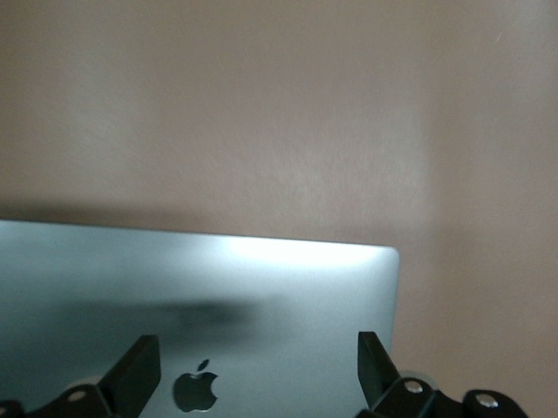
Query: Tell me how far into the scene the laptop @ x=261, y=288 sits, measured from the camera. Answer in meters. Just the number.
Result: 0.245
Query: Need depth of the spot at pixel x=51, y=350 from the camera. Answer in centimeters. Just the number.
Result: 21.2
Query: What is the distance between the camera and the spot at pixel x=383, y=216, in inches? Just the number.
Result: 10.8
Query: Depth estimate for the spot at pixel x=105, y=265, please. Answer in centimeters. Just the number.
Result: 21.8
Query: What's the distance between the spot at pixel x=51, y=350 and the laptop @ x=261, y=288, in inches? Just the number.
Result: 5.5
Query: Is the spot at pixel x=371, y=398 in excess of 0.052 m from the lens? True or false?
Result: true
